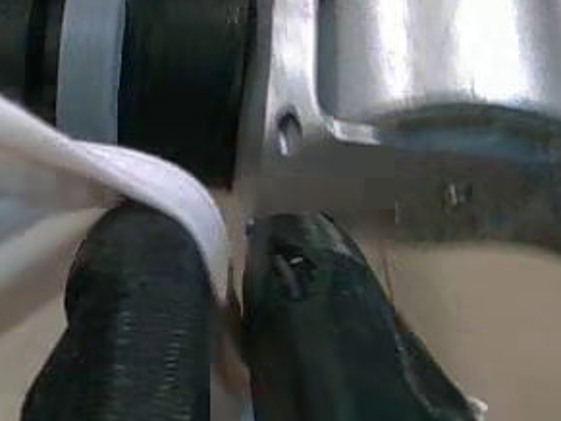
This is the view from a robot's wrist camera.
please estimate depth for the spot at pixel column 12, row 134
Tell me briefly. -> Maybe 0.094 m.
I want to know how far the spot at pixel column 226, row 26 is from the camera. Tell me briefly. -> Approximately 0.155 m.
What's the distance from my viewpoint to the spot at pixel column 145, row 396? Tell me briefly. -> About 0.061 m from the camera.
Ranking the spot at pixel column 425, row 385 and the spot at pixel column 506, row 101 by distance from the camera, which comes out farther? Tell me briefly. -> I think the spot at pixel column 506, row 101.
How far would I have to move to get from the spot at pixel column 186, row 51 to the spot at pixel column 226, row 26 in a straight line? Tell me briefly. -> Around 0.010 m.
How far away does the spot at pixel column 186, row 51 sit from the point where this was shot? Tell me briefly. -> Roughly 0.152 m.
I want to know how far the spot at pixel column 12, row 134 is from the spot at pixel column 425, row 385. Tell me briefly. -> They're about 0.057 m apart.
